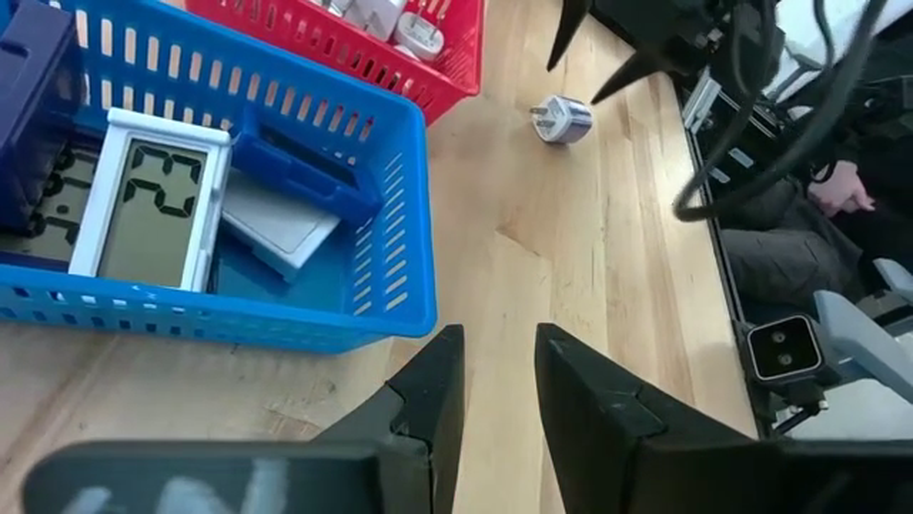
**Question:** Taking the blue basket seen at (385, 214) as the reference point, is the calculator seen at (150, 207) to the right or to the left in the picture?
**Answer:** Left

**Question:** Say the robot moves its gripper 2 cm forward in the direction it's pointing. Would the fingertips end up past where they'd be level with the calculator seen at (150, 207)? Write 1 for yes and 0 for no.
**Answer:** 0

